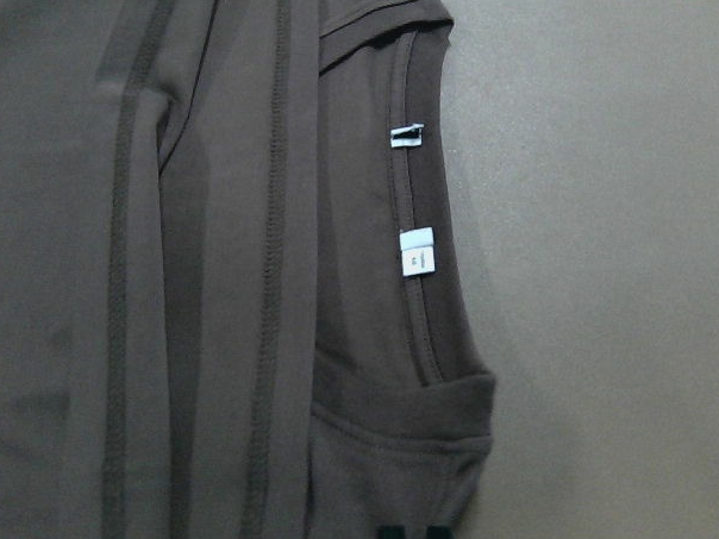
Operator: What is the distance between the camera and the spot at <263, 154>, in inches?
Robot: 9.5in
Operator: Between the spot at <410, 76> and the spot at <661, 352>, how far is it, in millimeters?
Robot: 155mm
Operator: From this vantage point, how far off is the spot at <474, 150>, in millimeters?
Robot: 233mm
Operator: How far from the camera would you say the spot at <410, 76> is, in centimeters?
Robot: 25.0cm
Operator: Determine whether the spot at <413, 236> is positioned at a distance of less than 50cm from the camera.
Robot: yes
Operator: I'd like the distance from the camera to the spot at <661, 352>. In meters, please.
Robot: 0.195m
